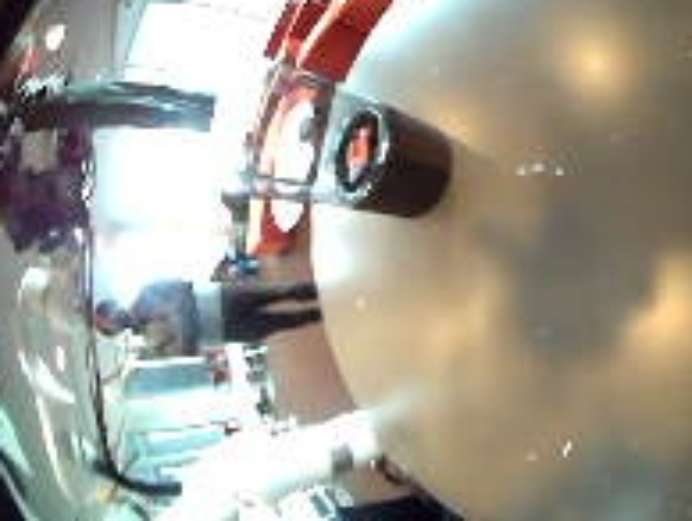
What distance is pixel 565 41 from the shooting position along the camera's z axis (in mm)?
142

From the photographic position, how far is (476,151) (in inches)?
9.33

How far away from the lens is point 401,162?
0.781 feet

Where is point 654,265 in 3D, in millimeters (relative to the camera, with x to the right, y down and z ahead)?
(199, 2, 98)

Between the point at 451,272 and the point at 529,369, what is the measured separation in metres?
0.13

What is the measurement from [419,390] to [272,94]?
34.4 cm

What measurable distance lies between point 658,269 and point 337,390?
2.54 m

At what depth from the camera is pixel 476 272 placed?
23.7 cm

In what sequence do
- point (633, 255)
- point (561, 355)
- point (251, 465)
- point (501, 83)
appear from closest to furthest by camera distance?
point (633, 255), point (561, 355), point (501, 83), point (251, 465)

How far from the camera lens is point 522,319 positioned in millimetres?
191

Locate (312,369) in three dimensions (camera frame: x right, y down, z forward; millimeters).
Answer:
(-406, 1142, 2823)

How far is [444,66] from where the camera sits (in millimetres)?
278

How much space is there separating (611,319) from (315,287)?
1744 millimetres

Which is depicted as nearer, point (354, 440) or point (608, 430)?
point (608, 430)

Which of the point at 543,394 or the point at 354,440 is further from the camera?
the point at 354,440

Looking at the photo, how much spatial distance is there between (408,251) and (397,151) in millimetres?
133

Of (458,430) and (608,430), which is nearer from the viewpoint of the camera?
(608,430)

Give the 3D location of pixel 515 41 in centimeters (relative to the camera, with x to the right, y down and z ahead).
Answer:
(15.3, -23.5, 18.9)

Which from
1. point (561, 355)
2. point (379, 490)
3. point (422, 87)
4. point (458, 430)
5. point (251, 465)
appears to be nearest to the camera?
point (561, 355)

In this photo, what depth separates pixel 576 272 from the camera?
0.15 m

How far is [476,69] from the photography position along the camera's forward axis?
235 millimetres

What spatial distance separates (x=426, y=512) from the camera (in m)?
0.41

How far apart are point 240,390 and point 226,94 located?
5643mm
